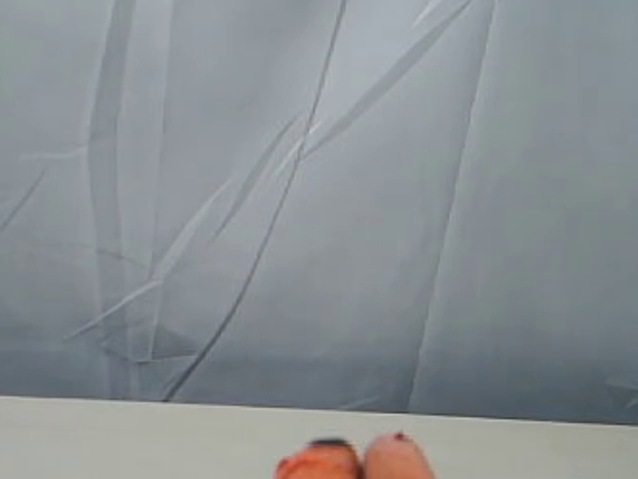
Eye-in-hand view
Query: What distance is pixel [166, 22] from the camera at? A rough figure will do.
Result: 0.75 metres
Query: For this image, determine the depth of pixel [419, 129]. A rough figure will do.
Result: 0.82 metres
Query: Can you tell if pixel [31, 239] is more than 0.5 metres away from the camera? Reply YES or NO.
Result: YES
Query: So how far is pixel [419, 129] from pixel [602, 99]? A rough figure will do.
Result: 0.17 metres
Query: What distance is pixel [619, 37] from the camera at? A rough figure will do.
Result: 0.84 metres
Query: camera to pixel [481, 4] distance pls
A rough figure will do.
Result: 0.80 metres
